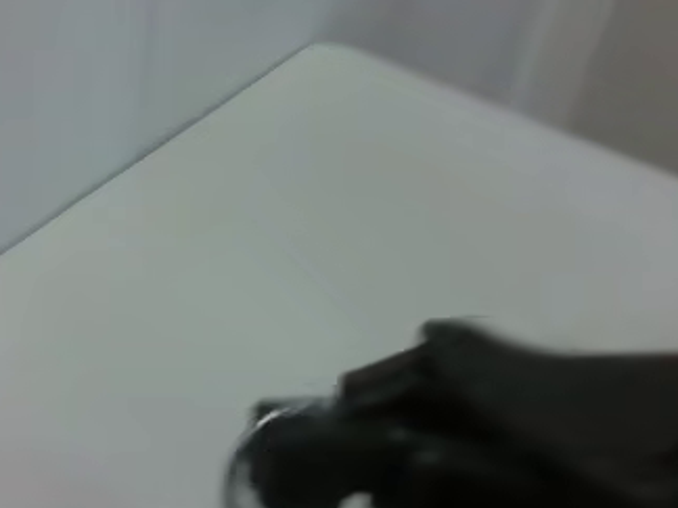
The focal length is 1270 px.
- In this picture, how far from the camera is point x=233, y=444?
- around 20.4 in
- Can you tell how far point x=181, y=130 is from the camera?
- around 27.2 in
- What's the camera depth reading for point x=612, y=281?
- around 26.3 in
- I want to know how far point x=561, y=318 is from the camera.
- around 24.9 in
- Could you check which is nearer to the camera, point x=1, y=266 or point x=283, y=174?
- point x=1, y=266
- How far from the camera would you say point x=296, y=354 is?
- around 22.5 in
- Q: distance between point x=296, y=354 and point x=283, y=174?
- around 5.6 in
